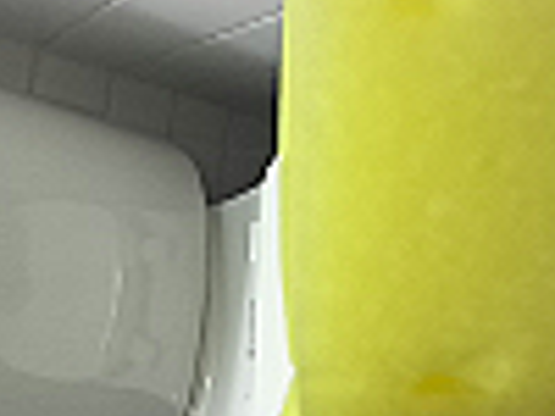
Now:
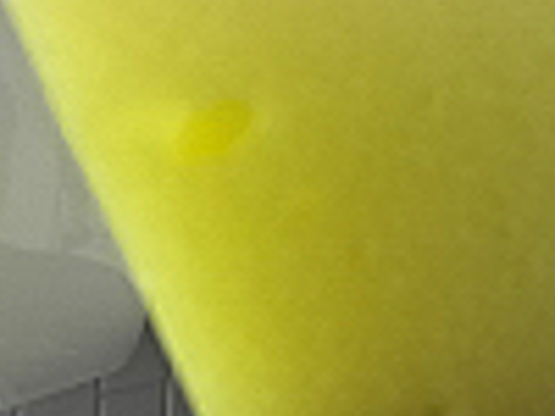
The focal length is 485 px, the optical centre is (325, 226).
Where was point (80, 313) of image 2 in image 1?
out of view
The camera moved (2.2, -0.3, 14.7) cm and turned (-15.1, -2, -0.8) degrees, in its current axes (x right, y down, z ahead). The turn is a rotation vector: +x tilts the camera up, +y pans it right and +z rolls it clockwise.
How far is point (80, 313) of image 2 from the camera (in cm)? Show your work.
In image 1: out of view, so can't triangulate
Estimated depth ≈ 33.7 cm
